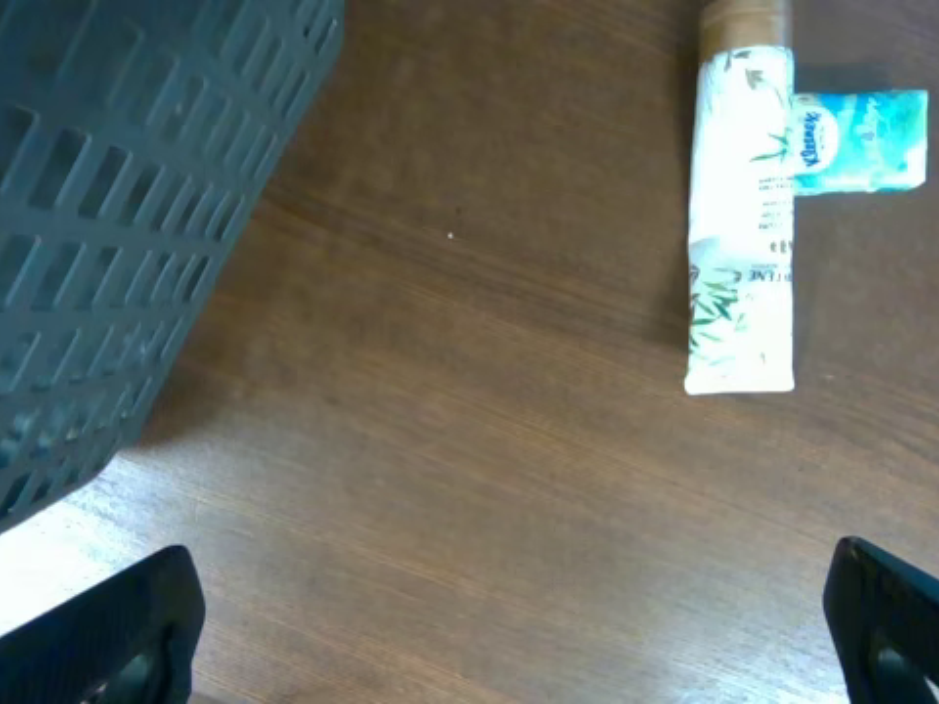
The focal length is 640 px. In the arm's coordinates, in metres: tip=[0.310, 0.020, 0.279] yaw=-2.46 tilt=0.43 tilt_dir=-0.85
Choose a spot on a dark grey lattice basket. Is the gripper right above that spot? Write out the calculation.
Dark grey lattice basket: at (96, 116)
Spot straight below the gripper: (524, 397)
Gap right in the picture ≈ -0.136 m
Gap up in the picture ≈ 0.104 m
Picture right, in the arm's axes = (cos(yaw), sin(yaw)) = (cos(-2.46), sin(-2.46)) = (-0.777, -0.630)
Picture up, in the arm's axes = (-sin(yaw), cos(yaw)) = (0.630, -0.777)
Move = gap right * picture right + gap up * picture up = -0.136 * (-0.777, -0.630) + 0.104 * (0.630, -0.777) = (0.171, 0.005) m
Target = tip + move = (0.310, 0.020) + (0.171, 0.005) = (0.481, 0.025) m
Distance to move = sqrt(0.171^2 + 0.005^2) = 0.171 m
Lined up (within 0.02 m)? 0.171 >= 0.02, so no
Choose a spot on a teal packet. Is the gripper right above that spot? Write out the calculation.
Teal packet: at (857, 133)
Spot straight below the gripper: (524, 397)
Gap right in the picture ≈ 0.179 m
Gap up in the picture ≈ 0.149 m
Picture right, in the arm's axes = (cos(yaw), sin(yaw)) = (cos(-2.46), sin(-2.46)) = (-0.777, -0.630)
Picture up, in the arm's axes = (-sin(yaw), cos(yaw)) = (0.630, -0.777)
Move = gap right * picture right + gap up * picture up = 0.179 * (-0.777, -0.630) + 0.149 * (0.630, -0.777) = (-0.045, -0.229) m
Target = tip + move = (0.310, 0.020) + (-0.045, -0.229) = (0.265, -0.209) m
Distance to move = sqrt((-0.045)^2 + (-0.229)^2) = 0.233 m
Lined up (within 0.02 m)? 0.233 >= 0.02, so no
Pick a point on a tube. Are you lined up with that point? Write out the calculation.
Tube: at (740, 165)
Spot straight below the gripper: (524, 397)
Gap right in the picture ≈ 0.112 m
Gap up in the picture ≈ 0.128 m
Picture right, in the arm's axes = (cos(yaw), sin(yaw)) = (cos(-2.46), sin(-2.46)) = (-0.777, -0.630)
Picture up, in the arm's axes = (-sin(yaw), cos(yaw)) = (0.630, -0.777)
Move = gap right * picture right + gap up * picture up = 0.112 * (-0.777, -0.630) + 0.128 * (0.630, -0.777) = (-0.006, -0.170) m
Target = tip + move = (0.310, 0.020) + (-0.006, -0.170) = (0.304, -0.150) m
Distance to move = sqrt((-0.006)^2 + (-0.170)^2) = 0.170 m
Lined up (within 0.02 m)? 0.170 >= 0.02, so no
